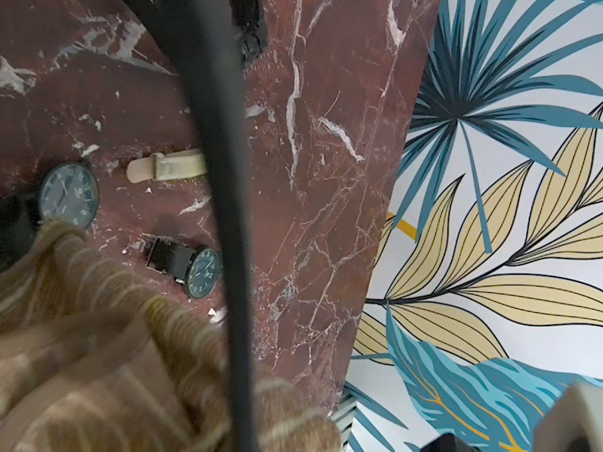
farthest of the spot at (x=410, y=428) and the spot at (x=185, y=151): The spot at (x=410, y=428).
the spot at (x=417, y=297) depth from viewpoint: 73 centimetres.
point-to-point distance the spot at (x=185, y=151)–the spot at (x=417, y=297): 52 centimetres.
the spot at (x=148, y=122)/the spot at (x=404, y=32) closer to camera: The spot at (x=148, y=122).
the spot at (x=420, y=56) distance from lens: 64 centimetres.
